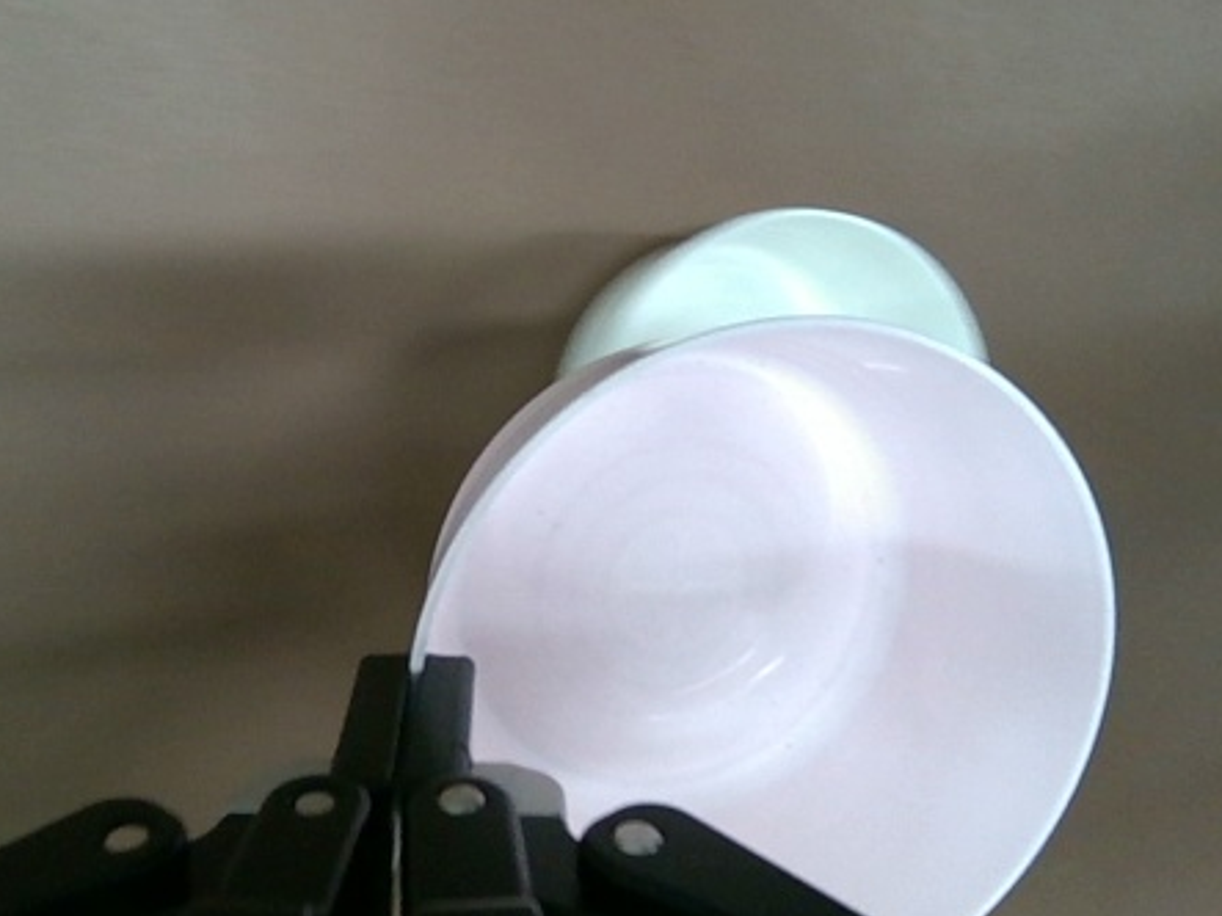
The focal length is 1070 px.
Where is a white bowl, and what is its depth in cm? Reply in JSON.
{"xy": [776, 578], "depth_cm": 20.9}
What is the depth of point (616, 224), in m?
0.30
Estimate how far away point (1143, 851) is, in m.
0.40
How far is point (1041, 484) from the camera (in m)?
0.17
